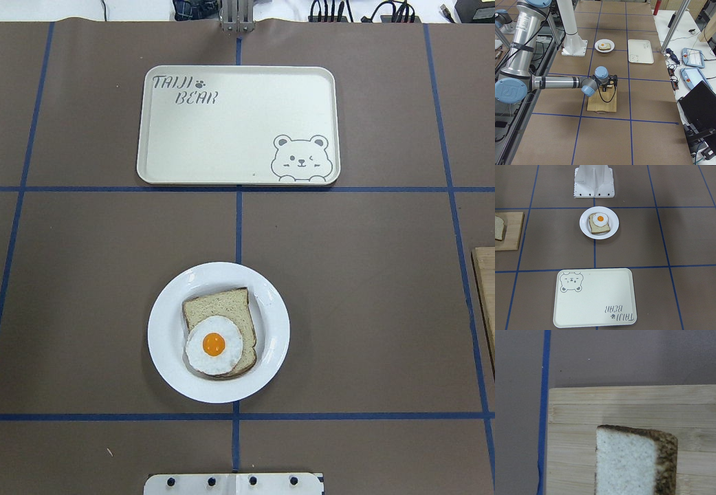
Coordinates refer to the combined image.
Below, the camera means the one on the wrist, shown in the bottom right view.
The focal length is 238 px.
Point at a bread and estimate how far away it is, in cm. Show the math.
Pixel: (628, 474)
Endpoints: (596, 472), (675, 474)
Size in the image = √((675 − 596)² + (474 − 472)²) = 79 px
Actual size ≈ 5.6 cm
Distance = focal length × actual size ÷ size in the image = 238 × 5.6 ÷ 79 = 16.9 cm
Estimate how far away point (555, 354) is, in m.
0.307
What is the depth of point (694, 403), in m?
0.235
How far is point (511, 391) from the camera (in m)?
0.324
